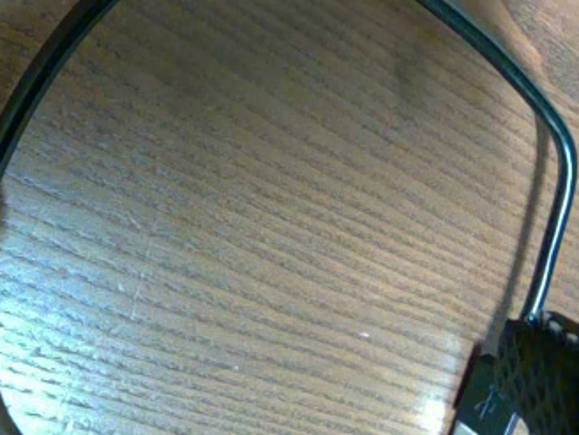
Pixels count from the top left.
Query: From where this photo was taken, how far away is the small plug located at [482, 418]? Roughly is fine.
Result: approximately 16 centimeters
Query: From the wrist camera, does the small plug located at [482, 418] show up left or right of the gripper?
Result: right
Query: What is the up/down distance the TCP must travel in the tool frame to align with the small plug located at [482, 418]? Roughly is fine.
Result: 7 centimeters down
